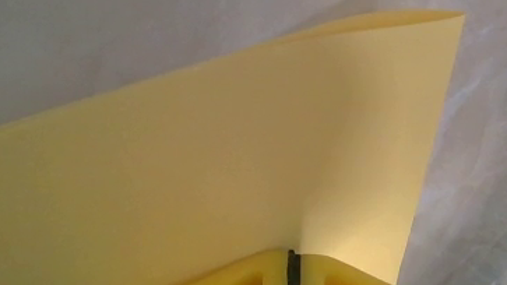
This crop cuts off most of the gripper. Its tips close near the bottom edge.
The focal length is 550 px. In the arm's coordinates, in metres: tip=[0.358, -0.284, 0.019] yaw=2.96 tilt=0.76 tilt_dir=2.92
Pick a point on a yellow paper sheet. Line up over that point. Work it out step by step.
Yellow paper sheet: pixel (6, 238)
Going straight down, the gripper lands at: (284, 275)
Offset right in the image ≈ -0.039 m
Offset up in the image ≈ 0.034 m
Image right, in the arm's axes = (cos(yaw), sin(yaw)) = (cos(2.96), sin(2.96)) = (-0.984, 0.181)
Image up, in the arm's axes = (-sin(yaw), cos(yaw)) = (-0.181, -0.984)
Move = offset right × image right + offset up × image up = -0.039 × (-0.984, 0.181) + 0.034 × (-0.181, -0.984) = (0.032, -0.041) m
Target = tip + move = (0.358, -0.284) + (0.032, -0.041) = (0.390, -0.325) m
Distance to move = √(0.032² + (-0.041)²) = 0.052 m
Lined up before moving (within 0.02 m)? 0.052 ≥ 0.02, so no
